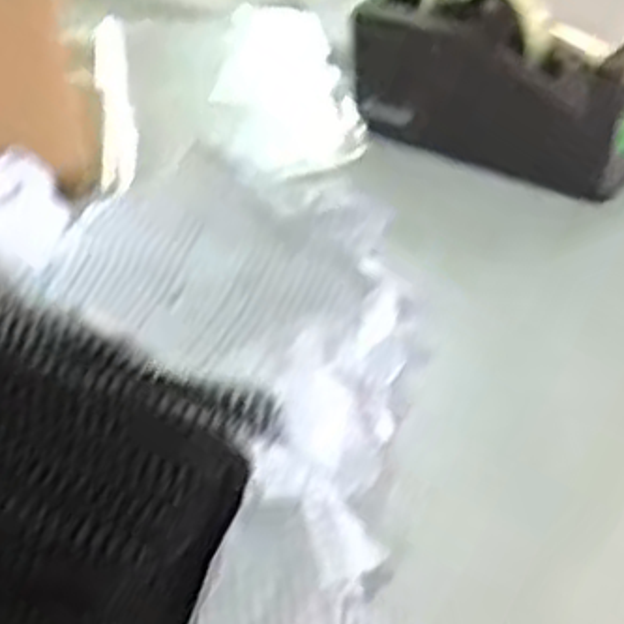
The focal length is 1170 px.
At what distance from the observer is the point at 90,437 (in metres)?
0.49

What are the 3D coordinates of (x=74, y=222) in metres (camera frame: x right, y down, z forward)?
(-0.136, -0.051, 0.700)

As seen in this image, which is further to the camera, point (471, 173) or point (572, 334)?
point (471, 173)

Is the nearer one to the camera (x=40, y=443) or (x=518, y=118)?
(x=40, y=443)

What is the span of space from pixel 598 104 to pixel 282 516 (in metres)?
0.38

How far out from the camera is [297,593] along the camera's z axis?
475mm

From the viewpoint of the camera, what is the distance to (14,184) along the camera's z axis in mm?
675

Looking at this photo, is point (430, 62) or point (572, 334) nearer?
point (572, 334)

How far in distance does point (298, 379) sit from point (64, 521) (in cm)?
12.4

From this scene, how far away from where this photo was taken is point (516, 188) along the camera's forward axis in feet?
2.51

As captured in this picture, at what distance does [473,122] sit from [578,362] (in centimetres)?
18.0

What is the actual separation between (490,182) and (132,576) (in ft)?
1.35

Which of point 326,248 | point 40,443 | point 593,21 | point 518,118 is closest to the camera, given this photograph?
point 40,443

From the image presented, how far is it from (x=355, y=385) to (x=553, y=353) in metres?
0.22

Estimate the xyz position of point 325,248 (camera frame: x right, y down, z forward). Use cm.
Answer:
(0.8, -3.5, 66.2)

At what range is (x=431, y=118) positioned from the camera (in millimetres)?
796

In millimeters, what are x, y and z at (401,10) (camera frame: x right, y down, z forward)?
(61, -200, 791)

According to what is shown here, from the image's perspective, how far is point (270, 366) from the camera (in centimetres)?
54.7

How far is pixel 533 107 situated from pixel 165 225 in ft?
0.81

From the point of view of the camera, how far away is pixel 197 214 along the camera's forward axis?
27.81 inches

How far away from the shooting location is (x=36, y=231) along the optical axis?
0.69 m

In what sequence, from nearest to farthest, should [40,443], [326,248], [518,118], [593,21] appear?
[40,443]
[326,248]
[518,118]
[593,21]

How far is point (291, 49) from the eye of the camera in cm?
93.3
